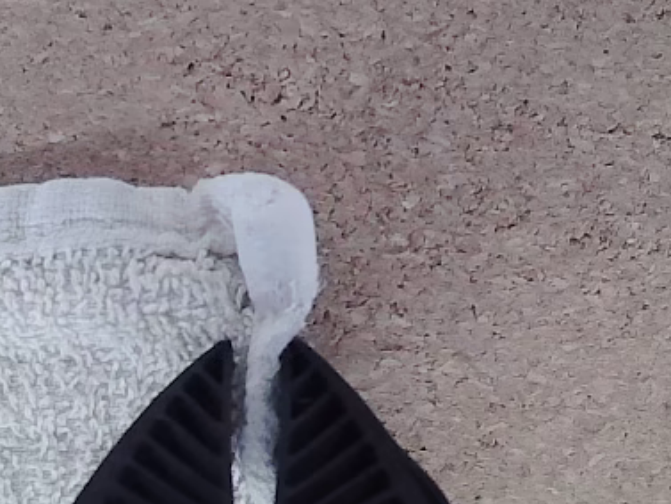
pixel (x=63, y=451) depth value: 4.9in
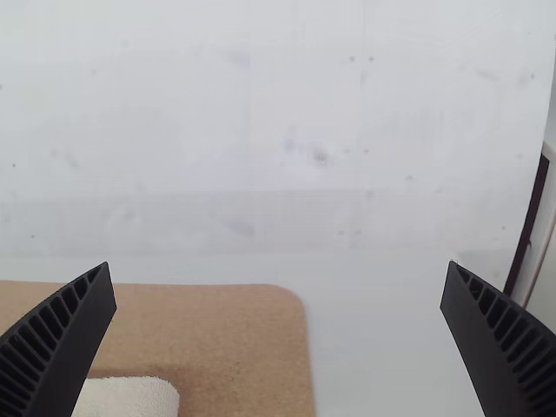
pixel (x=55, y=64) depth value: 25.9in
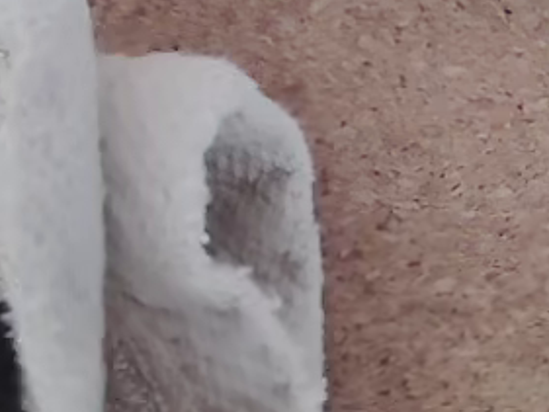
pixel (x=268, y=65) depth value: 4.9in
